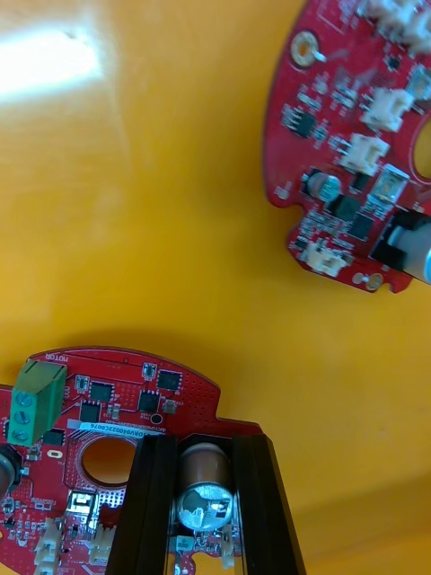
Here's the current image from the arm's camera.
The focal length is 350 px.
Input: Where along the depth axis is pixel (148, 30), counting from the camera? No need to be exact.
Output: 3 in
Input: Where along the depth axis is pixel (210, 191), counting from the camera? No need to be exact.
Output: 4 in
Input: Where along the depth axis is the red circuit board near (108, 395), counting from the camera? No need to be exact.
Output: 4 in
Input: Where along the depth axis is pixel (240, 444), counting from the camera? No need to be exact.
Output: 4 in
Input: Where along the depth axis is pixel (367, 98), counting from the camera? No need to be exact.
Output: 3 in
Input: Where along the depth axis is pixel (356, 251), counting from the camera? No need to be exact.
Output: 4 in
